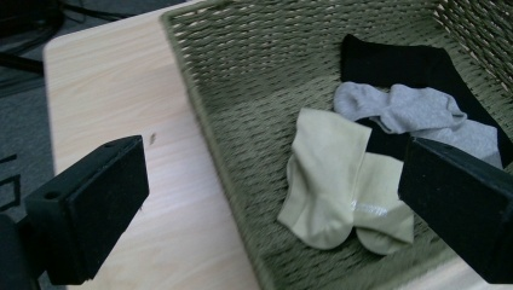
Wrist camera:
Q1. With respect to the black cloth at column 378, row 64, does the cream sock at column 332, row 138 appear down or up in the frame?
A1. down

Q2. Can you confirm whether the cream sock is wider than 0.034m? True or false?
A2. true

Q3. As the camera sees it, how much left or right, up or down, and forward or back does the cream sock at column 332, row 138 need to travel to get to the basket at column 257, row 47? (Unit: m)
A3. left 0.079m, up 0.107m and forward 0.031m

